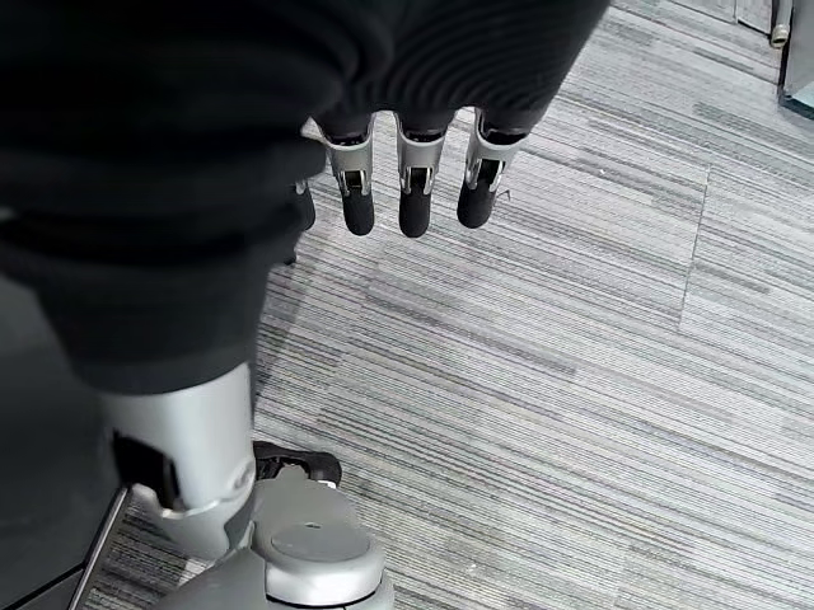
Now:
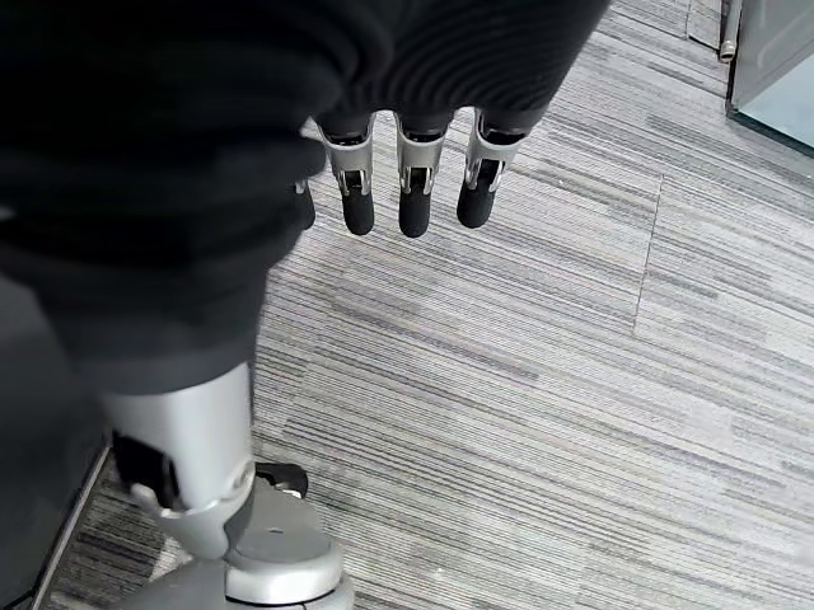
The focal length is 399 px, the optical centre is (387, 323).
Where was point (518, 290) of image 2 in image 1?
[556, 282]
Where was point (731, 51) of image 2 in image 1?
[784, 35]
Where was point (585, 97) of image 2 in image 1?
[628, 84]
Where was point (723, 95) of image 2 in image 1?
[774, 82]
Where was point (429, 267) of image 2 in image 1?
[463, 259]
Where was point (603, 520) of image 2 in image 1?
[644, 521]
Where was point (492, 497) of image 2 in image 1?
[527, 494]
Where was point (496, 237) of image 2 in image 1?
[533, 228]
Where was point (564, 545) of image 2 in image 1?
[602, 546]
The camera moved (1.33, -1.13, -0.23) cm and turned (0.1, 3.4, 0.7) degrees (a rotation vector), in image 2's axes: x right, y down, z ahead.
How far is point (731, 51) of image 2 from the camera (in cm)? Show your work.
In image 1: (784, 35)
Lens distortion: too large to triangulate
Estimated depth ≈ 70.8 cm
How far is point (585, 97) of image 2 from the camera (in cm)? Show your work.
In image 1: (628, 84)
Lens distortion: small
Without the rotation = (628, 84) rotated by (-0.1, -3.4, -0.7) degrees = (594, 90)
Disparity in x = 594 − 585 = 9 px, too small to triangulate
Estimated depth ≈ 67.3 cm
